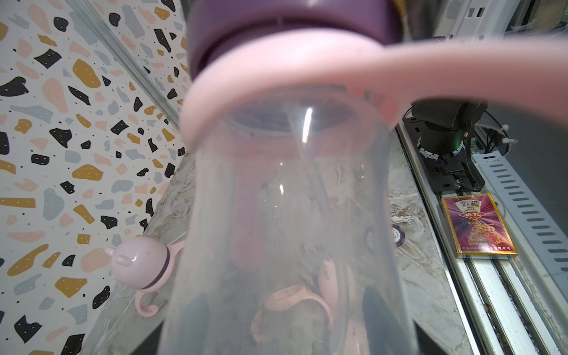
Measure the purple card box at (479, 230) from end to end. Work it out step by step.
True size ≈ 9.0 cm
Opposite edges: (468, 195), (488, 255)
Apparent size = sqrt((488 - 468)^2 + (255 - 195)^2) = 63 px
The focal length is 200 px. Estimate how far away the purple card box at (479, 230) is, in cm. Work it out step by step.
Depth = focal length * true size / apparent size = 200 * 9.0 / 63 = 28.6 cm
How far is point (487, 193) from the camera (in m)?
0.33
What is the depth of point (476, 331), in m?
0.25
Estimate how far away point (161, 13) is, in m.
0.55
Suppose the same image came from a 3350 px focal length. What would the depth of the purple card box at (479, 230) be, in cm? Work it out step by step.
Depth = focal length * true size / apparent size = 3350 * 9.0 / 63 = 478.6 cm
